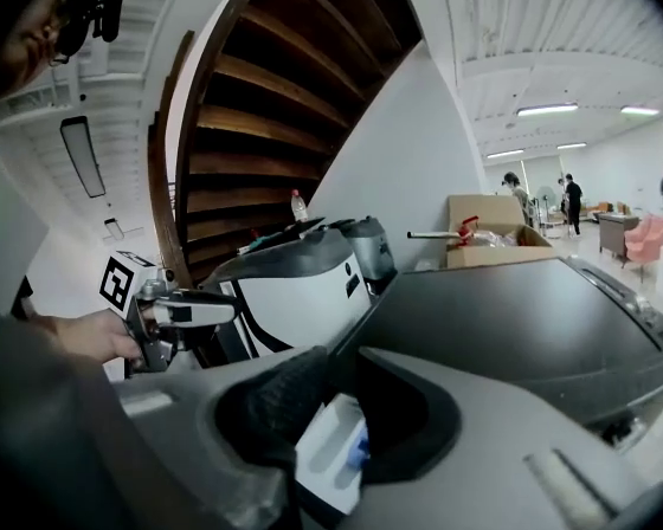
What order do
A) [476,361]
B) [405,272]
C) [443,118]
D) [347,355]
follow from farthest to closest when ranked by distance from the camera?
[443,118]
[405,272]
[347,355]
[476,361]

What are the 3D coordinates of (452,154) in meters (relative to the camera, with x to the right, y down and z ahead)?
(0.967, -0.888, 1.107)

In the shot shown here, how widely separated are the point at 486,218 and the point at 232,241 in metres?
2.227

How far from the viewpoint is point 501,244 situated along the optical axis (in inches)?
26.43

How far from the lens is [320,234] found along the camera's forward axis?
62.2cm

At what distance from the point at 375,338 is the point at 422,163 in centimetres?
149.9

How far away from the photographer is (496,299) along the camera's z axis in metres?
0.314

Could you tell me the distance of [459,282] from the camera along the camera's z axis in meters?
0.457

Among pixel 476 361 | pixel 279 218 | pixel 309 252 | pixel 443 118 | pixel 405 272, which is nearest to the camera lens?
pixel 476 361

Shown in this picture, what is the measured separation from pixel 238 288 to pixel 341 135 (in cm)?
161.0

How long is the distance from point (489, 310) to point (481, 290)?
101 mm

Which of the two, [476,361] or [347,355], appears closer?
[476,361]

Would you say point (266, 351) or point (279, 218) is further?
point (279, 218)

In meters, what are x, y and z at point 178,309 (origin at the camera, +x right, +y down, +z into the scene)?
(-0.179, 0.053, 0.171)

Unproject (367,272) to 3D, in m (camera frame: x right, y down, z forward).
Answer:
(0.243, 0.053, 1.184)

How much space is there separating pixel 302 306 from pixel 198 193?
46.36 inches

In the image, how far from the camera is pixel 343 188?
1668 mm

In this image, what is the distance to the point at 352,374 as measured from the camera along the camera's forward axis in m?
0.271

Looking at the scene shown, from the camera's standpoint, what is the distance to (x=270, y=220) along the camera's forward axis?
5.915 ft

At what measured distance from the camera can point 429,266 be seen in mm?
1143

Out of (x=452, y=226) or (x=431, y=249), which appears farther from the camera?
(x=431, y=249)

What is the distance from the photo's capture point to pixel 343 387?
0.819 feet

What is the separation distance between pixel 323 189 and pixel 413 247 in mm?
1080
